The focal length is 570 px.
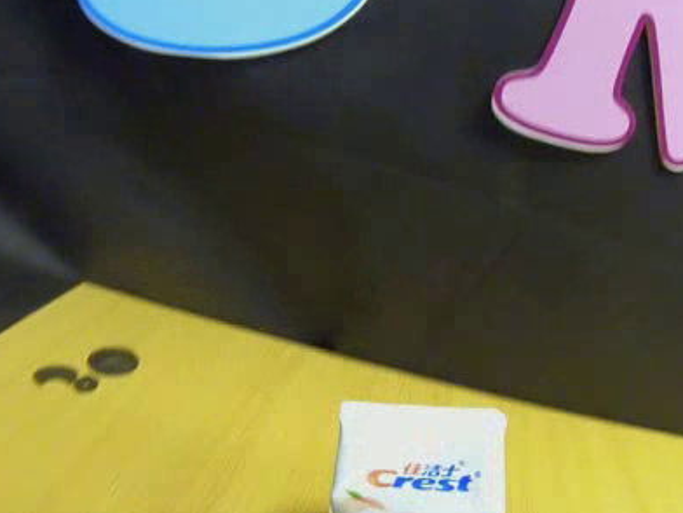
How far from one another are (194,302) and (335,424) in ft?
0.78

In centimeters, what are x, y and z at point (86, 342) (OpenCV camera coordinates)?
(-28.2, 9.6, 55.9)

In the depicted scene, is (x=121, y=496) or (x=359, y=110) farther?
(x=359, y=110)

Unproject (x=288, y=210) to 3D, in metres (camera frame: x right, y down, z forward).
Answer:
(-0.051, -0.050, 0.525)

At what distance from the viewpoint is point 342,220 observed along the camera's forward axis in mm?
517

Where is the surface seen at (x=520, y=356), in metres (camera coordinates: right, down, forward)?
(0.183, 0.115, 0.542)

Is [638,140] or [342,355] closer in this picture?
[638,140]

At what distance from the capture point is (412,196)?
0.48m

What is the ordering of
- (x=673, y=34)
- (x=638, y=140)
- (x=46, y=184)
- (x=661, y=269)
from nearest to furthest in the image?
(x=673, y=34), (x=638, y=140), (x=661, y=269), (x=46, y=184)

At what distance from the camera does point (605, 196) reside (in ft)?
1.42

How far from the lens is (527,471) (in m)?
0.46

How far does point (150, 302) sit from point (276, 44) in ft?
1.26

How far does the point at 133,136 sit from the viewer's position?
1.704ft

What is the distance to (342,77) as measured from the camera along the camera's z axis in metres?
0.44

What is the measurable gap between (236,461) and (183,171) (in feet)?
1.01

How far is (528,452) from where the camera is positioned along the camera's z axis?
0.49 m

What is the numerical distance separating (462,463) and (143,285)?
1.866 ft

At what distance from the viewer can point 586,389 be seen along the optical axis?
542mm

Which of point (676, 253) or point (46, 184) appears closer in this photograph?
point (676, 253)

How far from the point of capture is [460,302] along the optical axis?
0.53 m

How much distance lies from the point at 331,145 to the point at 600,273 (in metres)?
0.27

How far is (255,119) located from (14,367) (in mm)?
360

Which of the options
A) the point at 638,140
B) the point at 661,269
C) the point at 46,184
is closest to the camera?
the point at 638,140
